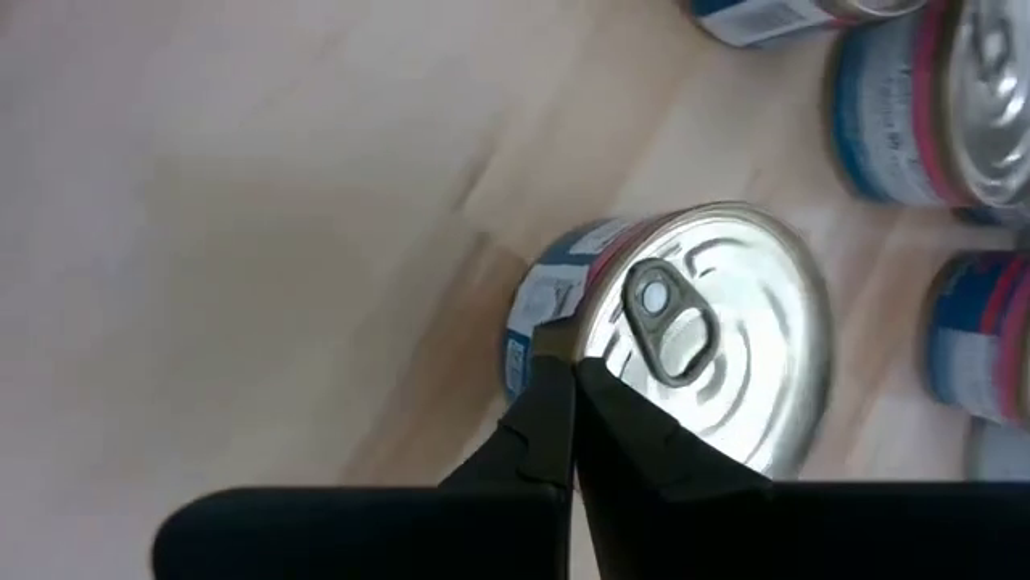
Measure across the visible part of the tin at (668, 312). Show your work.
Actual span ≈ 8.2 cm
Opposite edges: (529, 270), (829, 362)
Span in pixels = √((829 - 529)² + (362 - 270)²) = 314 px
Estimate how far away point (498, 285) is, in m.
0.13
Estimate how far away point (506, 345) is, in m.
0.13
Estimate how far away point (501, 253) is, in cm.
13.1
